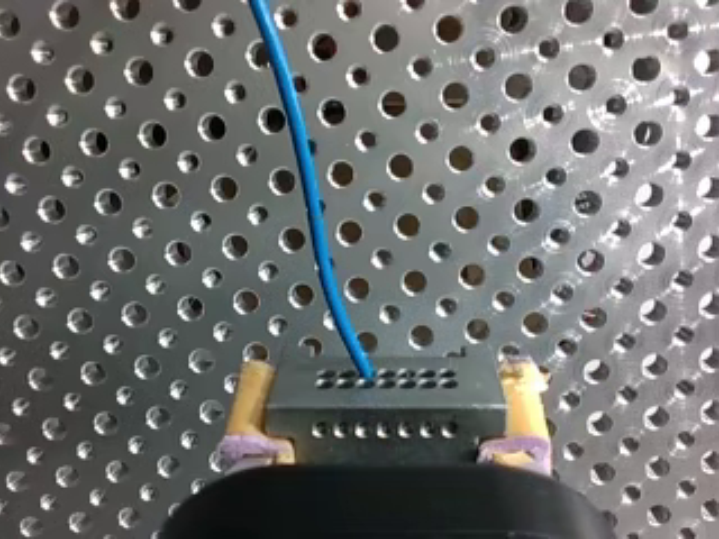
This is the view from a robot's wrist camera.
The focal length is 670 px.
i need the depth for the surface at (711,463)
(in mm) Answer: 237
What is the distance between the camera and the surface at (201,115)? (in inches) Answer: 8.7
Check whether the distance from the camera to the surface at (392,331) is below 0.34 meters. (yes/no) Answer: yes
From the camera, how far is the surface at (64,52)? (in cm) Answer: 21.8
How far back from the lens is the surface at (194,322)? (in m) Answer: 0.238
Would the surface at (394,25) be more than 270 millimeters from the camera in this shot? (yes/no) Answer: no
